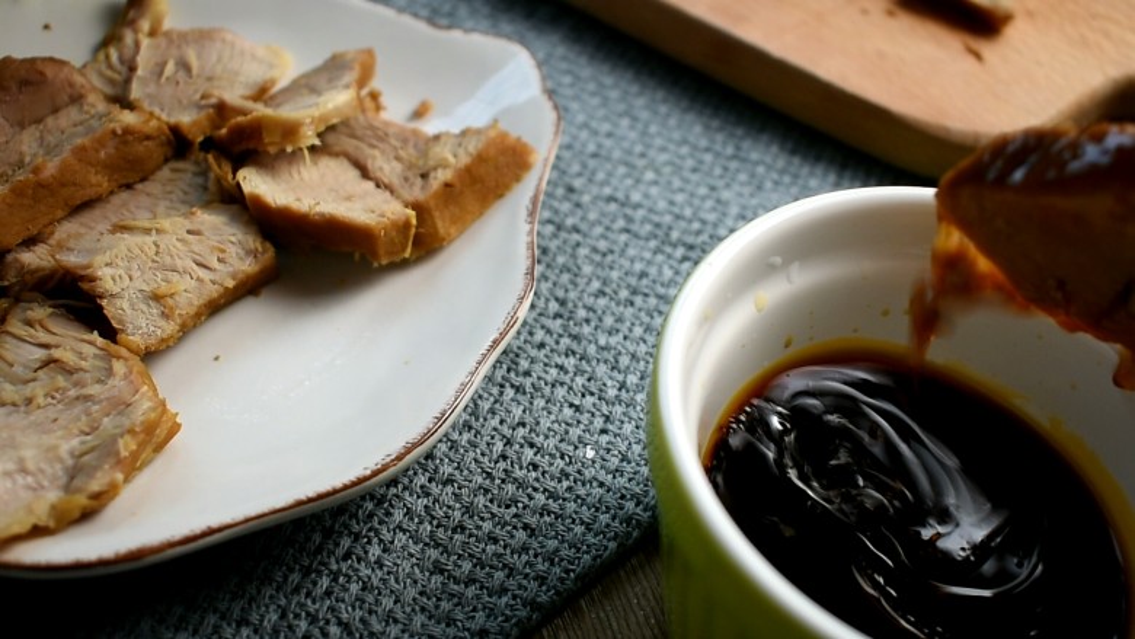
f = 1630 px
the sliced braised beef @ (169, 271) depth estimate (metres): 0.357
